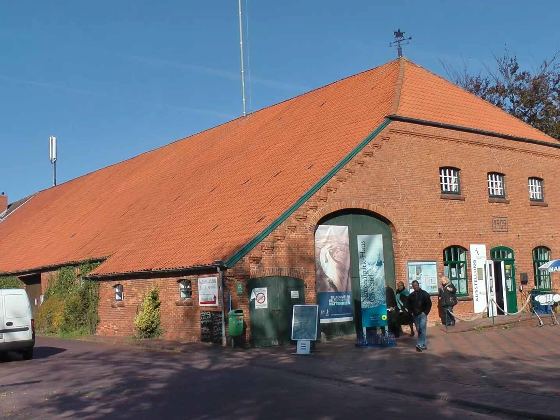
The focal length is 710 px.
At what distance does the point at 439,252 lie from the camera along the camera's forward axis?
79.4 feet

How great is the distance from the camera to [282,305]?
20315 millimetres

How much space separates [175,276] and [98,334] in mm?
6562

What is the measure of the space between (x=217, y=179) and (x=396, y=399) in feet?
58.7

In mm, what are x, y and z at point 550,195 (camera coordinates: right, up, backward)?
(11058, 612, -28688)

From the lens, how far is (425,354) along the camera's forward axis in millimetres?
16766

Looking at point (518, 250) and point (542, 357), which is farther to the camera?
point (518, 250)

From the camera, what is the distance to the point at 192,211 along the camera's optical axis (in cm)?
2630

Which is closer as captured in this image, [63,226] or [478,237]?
[478,237]

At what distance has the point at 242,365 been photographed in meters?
16.3

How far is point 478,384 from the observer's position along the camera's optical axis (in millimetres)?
12312

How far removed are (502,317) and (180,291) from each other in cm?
1139

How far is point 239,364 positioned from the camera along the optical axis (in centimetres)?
1646

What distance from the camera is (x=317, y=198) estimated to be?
21.1 meters

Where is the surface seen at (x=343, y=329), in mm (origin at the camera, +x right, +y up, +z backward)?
(1970, -3726, -21983)

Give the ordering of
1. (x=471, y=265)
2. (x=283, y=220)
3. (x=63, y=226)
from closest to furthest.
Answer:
(x=283, y=220), (x=471, y=265), (x=63, y=226)

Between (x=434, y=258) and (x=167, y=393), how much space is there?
13635 mm

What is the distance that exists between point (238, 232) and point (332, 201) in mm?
3010

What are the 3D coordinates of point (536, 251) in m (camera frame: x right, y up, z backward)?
(10.12, -1.64, -27.74)

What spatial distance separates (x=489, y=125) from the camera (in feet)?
88.9

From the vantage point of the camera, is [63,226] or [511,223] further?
[63,226]

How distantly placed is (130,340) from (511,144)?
53.0 feet

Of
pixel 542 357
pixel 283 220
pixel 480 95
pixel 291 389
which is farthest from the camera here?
pixel 480 95
